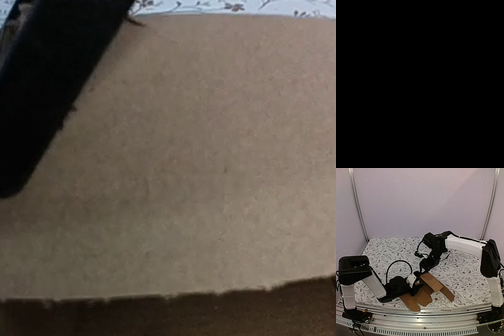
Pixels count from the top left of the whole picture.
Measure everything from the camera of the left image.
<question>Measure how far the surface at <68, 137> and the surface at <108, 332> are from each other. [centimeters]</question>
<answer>9.4</answer>
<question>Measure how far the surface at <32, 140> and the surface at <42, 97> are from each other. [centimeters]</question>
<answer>0.6</answer>
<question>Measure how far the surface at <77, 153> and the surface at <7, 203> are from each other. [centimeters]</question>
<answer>1.3</answer>
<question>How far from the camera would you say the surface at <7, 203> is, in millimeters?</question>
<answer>57</answer>
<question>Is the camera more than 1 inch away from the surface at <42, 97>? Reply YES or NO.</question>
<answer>YES</answer>
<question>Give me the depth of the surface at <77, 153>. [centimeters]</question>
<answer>6.4</answer>
